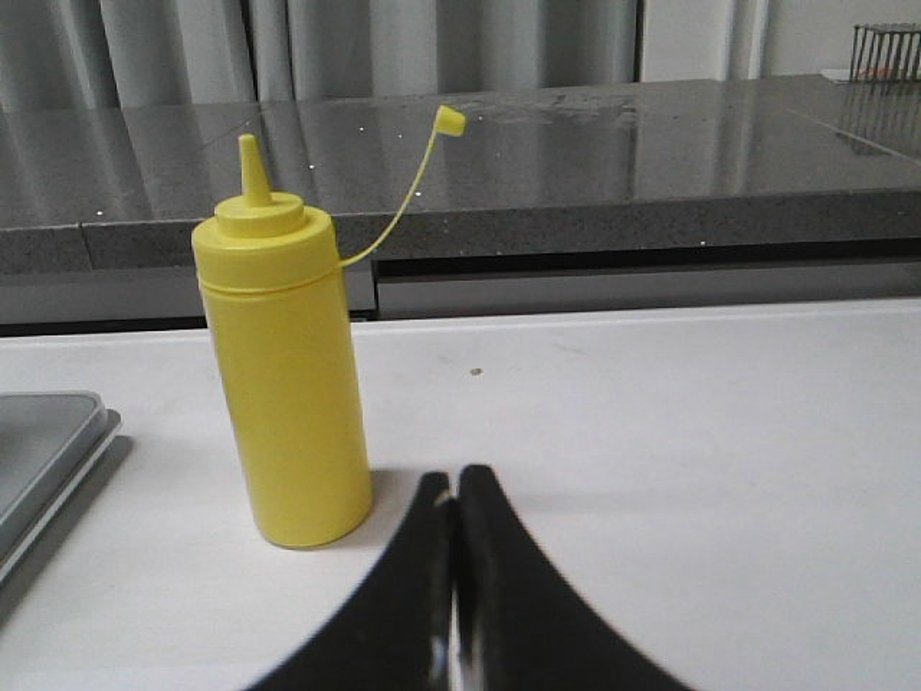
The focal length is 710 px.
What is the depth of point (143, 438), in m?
0.47
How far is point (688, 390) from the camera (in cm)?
47.9
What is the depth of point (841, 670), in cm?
28.7
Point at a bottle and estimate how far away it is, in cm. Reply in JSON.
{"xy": [266, 255], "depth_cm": 29.3}
